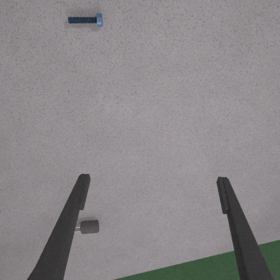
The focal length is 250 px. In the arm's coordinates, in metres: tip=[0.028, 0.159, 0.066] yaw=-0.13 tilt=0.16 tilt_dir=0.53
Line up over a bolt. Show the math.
Bolt: pixel (87, 20)
Where the gripper would land: (135, 61)
Error right in the image ≈ -0.043 m
Error up in the image ≈ 0.044 m
Image right, in the arm's axes = (cos(yaw), sin(yaw)) = (cos(-0.13), sin(-0.13)) = (0.992, -0.130)
Image up, in the arm's axes = (-sin(yaw), cos(yaw)) = (0.130, 0.992)
Move = error right · image right + error up · image up = -0.043 · (0.992, -0.130) + 0.044 · (0.130, 0.992) = (-0.037, 0.049) m
Goal = tip + move = (0.028, 0.159) + (-0.037, 0.049) = (-0.009, 0.208) m
Length of the move = √((-0.037)² + 0.049²) = 0.061 m
Already lined up (within 0.02 m)? 0.061 ≥ 0.02, so no
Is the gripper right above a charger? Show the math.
Charger: pixel (88, 227)
Where the gripper would land: (135, 61)
Error right in the image ≈ -0.090 m
Error up in the image ≈ -0.282 m
Image right, in the arm's axes = (cos(yaw), sin(yaw)) = (cos(-0.13), sin(-0.13)) = (0.992, -0.130)
Image up, in the arm's axes = (-sin(yaw), cos(yaw)) = (0.130, 0.992)
Move = error right · image right + error up · image up = -0.090 · (0.992, -0.130) + (-0.282) · (0.130, 0.992) = (-0.126, -0.268) m
Goal = tip + move = (0.028, 0.159) + (-0.126, -0.268) = (-0.098, -0.109) m
Length of the move = √((-0.126)² + (-0.268)²) = 0.296 m
Lined up (within 0.02 m)? 0.296 ≥ 0.02, so no
